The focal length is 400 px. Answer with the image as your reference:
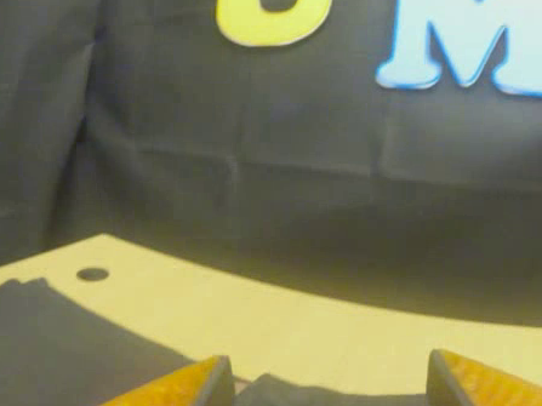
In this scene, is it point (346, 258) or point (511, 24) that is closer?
point (511, 24)

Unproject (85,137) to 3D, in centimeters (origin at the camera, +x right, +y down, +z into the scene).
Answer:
(-57.6, -21.6, 110.9)

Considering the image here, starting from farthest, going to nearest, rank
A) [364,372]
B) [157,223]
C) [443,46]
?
[157,223] → [443,46] → [364,372]

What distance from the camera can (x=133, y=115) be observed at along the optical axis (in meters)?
0.98

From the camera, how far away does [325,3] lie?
0.70 m

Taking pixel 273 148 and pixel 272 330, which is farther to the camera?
pixel 273 148

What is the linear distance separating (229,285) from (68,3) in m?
1.14

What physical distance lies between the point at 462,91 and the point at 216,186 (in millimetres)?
543

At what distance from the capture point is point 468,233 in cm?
59.9

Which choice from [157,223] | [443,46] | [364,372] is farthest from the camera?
[157,223]

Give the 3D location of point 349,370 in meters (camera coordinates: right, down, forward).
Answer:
(0.081, 0.212, 0.398)

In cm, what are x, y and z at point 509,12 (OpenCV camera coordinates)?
(39.2, -36.7, 50.7)

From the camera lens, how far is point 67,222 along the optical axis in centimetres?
118.4

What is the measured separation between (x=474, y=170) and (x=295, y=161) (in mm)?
334

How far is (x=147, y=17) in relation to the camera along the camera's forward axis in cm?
95.7

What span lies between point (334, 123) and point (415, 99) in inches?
6.24

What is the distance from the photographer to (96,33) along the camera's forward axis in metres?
1.09

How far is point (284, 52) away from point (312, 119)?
0.18 m

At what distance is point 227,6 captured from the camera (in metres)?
0.82

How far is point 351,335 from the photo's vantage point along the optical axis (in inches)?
18.60

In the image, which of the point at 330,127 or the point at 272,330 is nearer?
the point at 272,330

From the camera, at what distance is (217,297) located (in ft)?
1.86

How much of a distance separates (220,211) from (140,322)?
16.28 inches
